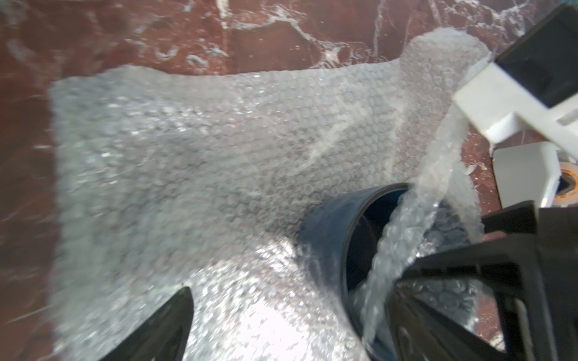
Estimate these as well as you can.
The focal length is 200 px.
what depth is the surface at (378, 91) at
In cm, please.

The surface at (378, 91) has a depth from the camera of 23.2 cm.

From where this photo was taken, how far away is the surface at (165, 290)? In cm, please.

The depth of the surface at (165, 290) is 14.9 cm.

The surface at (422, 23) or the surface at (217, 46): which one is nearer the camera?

Between the surface at (422, 23) and the surface at (217, 46), the lens is nearest to the surface at (217, 46).

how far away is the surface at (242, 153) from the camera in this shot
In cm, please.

The depth of the surface at (242, 153) is 17.9 cm.

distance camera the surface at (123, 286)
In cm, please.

The estimated depth of the surface at (123, 286) from the camera is 14.2 cm.

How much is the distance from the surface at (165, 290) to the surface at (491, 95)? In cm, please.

As the crow flies, the surface at (165, 290) to the surface at (491, 95) is 22.3 cm.

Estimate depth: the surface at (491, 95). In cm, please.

Along the camera's viewing axis, the surface at (491, 95) is 9.3 cm out.

